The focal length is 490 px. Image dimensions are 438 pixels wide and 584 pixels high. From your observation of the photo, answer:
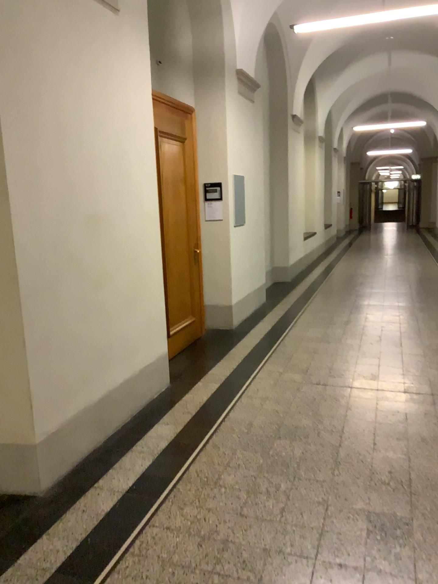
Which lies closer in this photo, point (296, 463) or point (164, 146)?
point (296, 463)

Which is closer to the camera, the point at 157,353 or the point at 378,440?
the point at 378,440

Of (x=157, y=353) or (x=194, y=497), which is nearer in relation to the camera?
(x=194, y=497)

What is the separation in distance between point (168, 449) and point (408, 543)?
147cm

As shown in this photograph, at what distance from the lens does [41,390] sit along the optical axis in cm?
264

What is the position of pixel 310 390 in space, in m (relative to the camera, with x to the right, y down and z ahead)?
(0.74, 0.84, 3.91)

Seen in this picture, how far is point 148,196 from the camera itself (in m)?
3.63

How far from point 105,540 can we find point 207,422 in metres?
1.30

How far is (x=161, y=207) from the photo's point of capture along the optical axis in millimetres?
4691

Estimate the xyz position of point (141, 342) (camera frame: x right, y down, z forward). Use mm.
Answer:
(-581, 430, 3699)

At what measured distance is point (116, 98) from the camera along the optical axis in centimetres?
333

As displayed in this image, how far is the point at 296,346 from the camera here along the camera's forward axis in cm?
497

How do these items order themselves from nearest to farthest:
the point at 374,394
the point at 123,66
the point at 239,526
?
the point at 239,526 → the point at 123,66 → the point at 374,394

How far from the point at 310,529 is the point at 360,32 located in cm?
394

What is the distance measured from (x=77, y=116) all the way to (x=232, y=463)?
7.37ft

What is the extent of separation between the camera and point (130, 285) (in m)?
3.51

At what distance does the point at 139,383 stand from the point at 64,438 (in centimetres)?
94

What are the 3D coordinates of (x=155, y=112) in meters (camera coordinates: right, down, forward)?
(-0.60, -1.64, 4.61)

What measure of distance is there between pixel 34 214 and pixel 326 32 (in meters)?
3.19

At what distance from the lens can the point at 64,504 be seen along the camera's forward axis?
254 cm

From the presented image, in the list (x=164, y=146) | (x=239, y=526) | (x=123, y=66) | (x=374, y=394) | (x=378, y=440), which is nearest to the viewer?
(x=239, y=526)

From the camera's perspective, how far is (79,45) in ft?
9.53

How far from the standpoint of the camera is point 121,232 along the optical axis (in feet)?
11.1
